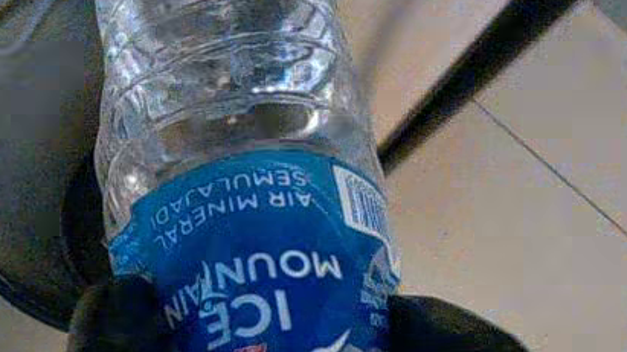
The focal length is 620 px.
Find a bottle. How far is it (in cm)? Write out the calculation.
Pixel: (238, 168)
Endpoints: (147, 275), (394, 246)
Size in the image = sqrt((394 - 147)^2 + (275 - 246)^2) = 249 px
True size: about 4.0 cm
Distance = focal length * true size / size in the image = 620 * 4.0 / 249 = 10.0 cm
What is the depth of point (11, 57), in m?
0.422
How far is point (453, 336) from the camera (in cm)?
7.8
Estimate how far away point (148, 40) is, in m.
0.128
